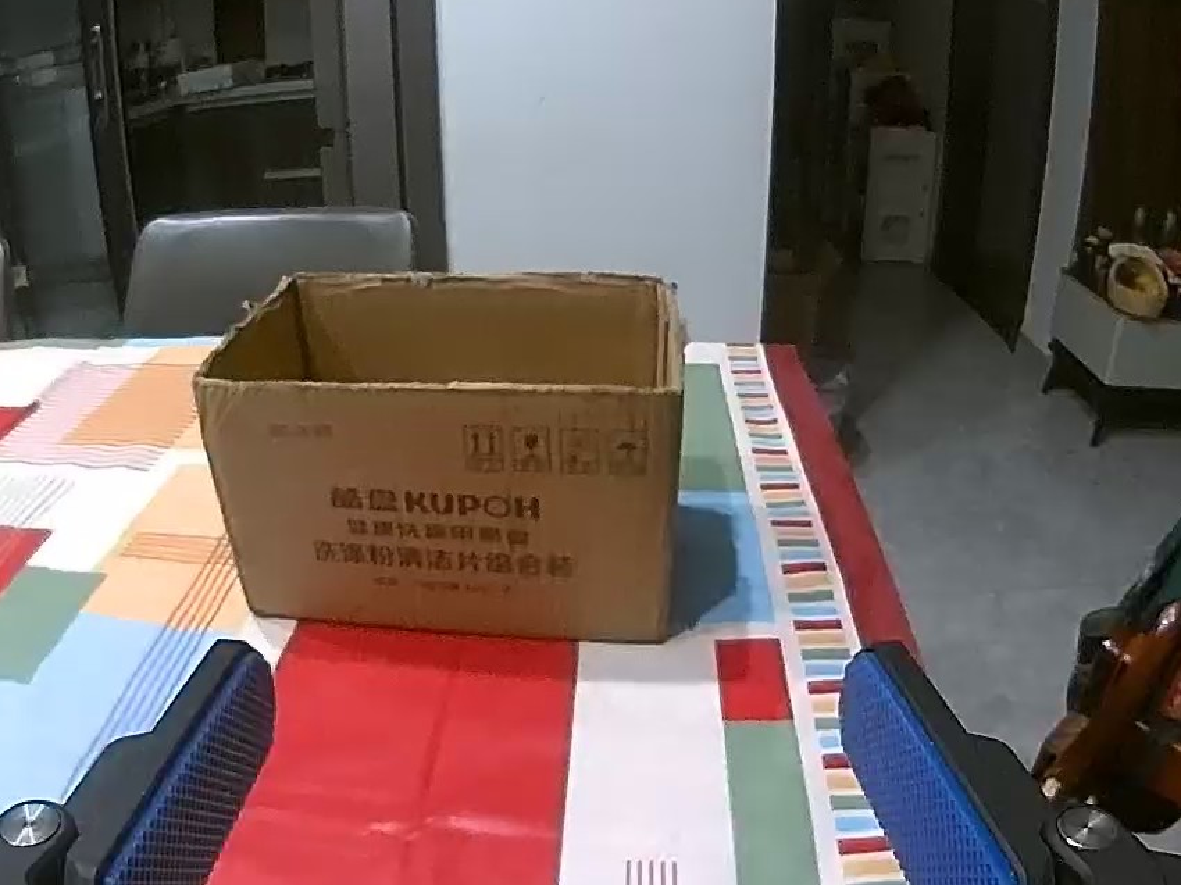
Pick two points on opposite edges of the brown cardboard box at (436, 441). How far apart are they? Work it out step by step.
Actual span ≈ 20.6 cm
Edge pixels: (430, 627), (443, 275)
Span in the image = √((443 - 430)² + (627 - 275)²) = 352 px
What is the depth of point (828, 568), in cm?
49.1
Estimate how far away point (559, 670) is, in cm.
42.4
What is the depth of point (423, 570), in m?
0.42
